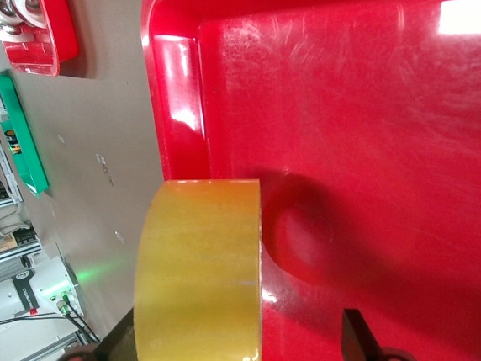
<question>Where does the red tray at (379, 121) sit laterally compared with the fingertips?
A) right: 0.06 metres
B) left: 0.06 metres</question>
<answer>A</answer>
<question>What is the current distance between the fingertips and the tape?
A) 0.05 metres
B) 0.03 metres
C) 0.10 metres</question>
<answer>A</answer>
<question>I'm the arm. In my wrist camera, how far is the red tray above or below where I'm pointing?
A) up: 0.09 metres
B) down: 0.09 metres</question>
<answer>A</answer>
